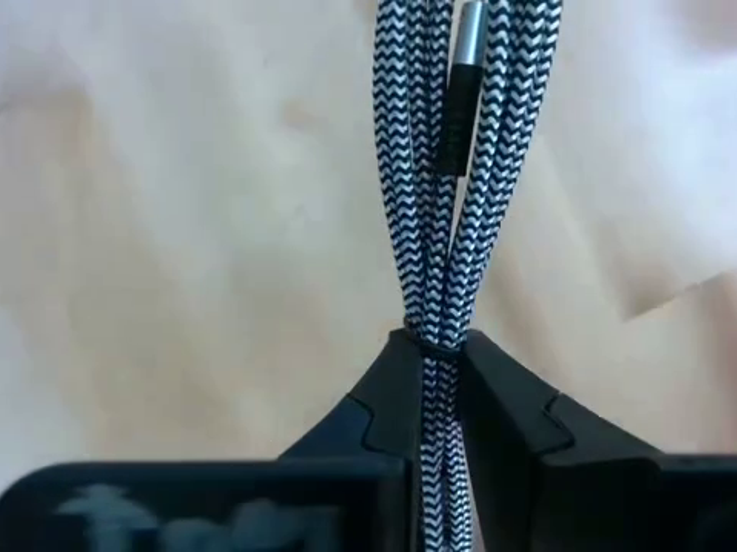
depth reading for the dark plug seen at column 450, row 141	8.6 centimetres
the surface at column 604, row 310 camera range	16.2 centimetres
camera range to the surface at column 34, row 203	15.1 centimetres
the surface at column 429, row 42 range from camera	8.4 centimetres
depth reading for the surface at column 550, row 220	16.0 centimetres
depth to the surface at column 254, row 132	15.4 centimetres
